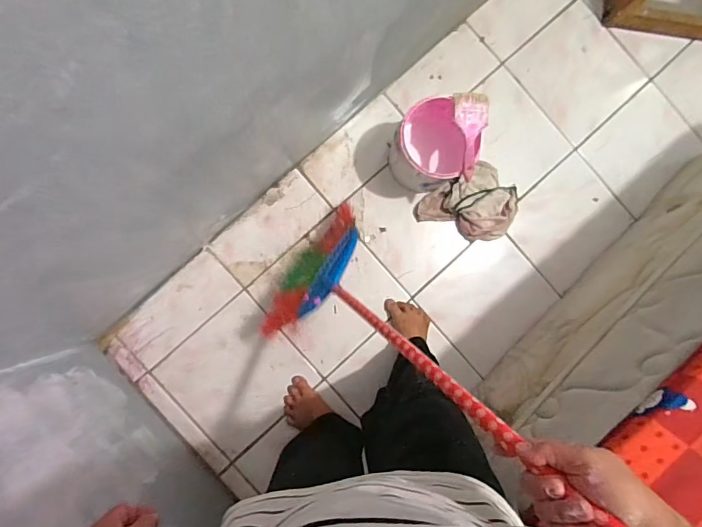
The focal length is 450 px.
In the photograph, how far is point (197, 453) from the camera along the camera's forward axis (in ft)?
3.292

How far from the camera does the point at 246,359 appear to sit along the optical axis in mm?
1036

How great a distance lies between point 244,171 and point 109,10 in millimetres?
538

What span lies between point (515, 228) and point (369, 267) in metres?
0.388

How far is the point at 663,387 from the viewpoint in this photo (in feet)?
1.927

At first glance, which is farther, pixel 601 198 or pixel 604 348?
pixel 601 198

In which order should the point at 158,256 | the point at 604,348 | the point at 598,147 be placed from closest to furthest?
the point at 604,348
the point at 158,256
the point at 598,147

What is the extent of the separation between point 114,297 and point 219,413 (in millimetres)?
349

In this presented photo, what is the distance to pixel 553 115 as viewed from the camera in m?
1.120

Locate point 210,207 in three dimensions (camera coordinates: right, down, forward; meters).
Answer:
(-0.268, -0.108, 0.861)

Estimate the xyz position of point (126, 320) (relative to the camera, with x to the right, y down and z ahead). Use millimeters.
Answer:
(-499, 126, 1000)

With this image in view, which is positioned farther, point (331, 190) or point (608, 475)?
point (331, 190)

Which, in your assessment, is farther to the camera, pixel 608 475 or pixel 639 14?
pixel 639 14

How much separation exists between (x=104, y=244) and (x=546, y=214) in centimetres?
97.2

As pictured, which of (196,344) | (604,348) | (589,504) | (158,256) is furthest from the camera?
(196,344)

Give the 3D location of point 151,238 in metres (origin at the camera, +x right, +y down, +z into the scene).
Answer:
(-0.342, -0.043, 0.771)

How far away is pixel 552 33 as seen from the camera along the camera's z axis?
1.102 metres

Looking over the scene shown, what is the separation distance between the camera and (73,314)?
0.812m

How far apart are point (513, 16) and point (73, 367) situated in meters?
1.246

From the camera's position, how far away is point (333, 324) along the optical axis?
105.4 centimetres

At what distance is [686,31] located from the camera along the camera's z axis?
3.895ft

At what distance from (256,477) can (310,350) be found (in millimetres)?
302

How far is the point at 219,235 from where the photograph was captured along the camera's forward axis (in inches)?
41.22
